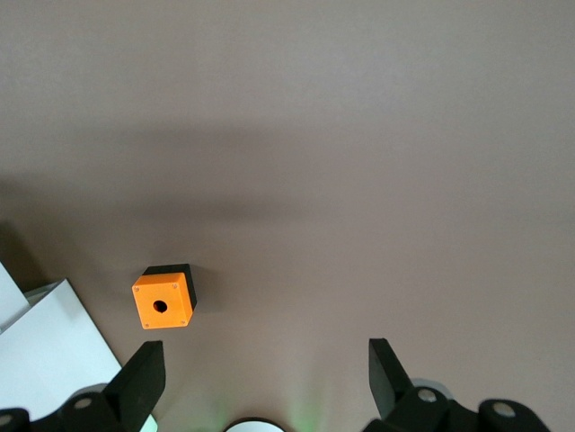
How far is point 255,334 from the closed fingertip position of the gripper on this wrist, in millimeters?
488

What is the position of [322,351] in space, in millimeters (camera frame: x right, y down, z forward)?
(61, 245, 636)

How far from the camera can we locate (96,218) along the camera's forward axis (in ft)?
1.807

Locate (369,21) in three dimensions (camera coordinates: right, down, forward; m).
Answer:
(0.105, -0.258, 0.454)

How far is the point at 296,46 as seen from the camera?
465 mm

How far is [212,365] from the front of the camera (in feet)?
2.133

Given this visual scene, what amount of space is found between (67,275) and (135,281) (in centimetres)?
11.4

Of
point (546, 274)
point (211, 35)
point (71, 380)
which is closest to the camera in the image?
point (211, 35)

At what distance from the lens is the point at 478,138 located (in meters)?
0.504

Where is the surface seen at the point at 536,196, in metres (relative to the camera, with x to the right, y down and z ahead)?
(0.382, -0.032, 0.532)

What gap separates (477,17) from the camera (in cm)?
45.1

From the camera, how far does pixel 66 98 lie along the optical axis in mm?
490

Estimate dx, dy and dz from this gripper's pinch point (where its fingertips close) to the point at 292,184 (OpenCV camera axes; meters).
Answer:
(0.015, -0.109, 0.367)

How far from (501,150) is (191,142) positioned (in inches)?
18.00

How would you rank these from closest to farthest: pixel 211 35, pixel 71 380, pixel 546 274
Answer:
pixel 211 35 → pixel 71 380 → pixel 546 274

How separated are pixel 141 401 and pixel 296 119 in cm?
43.0

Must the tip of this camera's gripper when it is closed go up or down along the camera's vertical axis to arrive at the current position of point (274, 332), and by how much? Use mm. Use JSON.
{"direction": "down", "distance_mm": 146}

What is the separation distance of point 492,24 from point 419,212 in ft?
0.887

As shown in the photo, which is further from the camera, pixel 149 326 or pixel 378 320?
pixel 378 320

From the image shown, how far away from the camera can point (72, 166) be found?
20.57 inches

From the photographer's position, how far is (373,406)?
0.680 m

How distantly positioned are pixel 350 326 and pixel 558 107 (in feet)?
1.511

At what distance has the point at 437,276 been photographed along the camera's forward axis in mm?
581

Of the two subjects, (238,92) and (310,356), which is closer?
(238,92)

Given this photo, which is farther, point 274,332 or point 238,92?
point 274,332

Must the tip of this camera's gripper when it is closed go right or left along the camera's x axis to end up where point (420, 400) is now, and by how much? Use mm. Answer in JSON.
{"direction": "right", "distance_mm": 49}

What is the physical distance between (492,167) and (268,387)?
551mm
